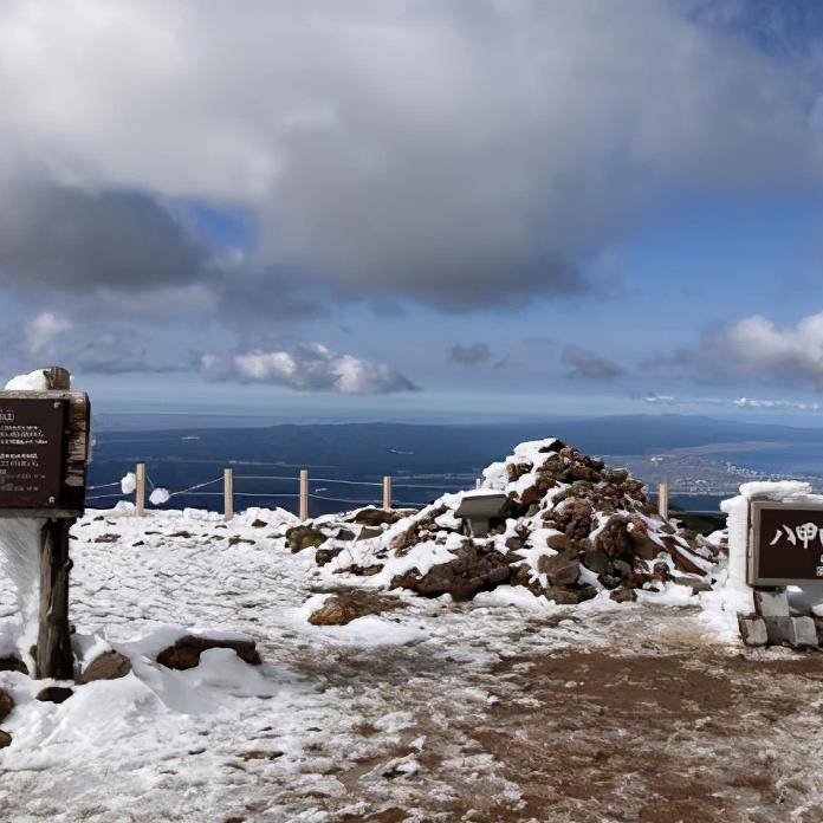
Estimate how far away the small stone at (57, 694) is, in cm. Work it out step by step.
Opposite edges: (38, 692), (71, 696)
True size ≈ 26.4 cm
Size in the image = √((71 − 38)² + (696 − 692)²) = 33 px
Focal length ≈ 770 px
Depth = focal length × true size ÷ size in the image = 770 × 26.4 ÷ 33 = 616.0 cm
